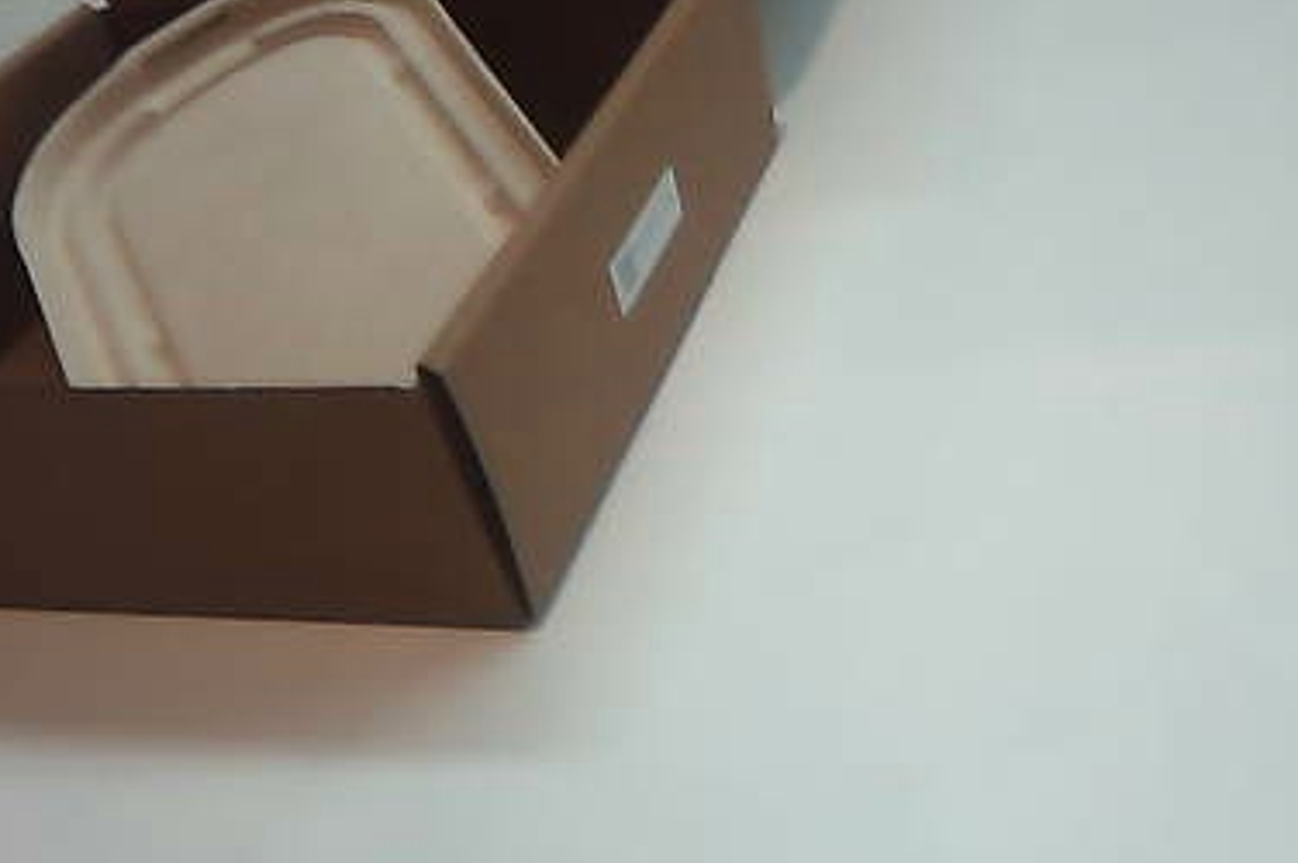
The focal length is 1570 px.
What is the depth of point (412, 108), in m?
0.396
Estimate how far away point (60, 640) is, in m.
0.335
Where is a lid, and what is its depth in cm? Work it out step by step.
Location: (281, 191)
Opposite edges: (66, 370), (478, 61)
Size in the image = √((478 − 66)² + (370 − 61)²) = 515 px
Real size ≈ 12.3 cm
Distance = focal length × real size / size in the image = 1570 × 12.3 / 515 = 37.5 cm
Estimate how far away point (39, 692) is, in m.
0.323
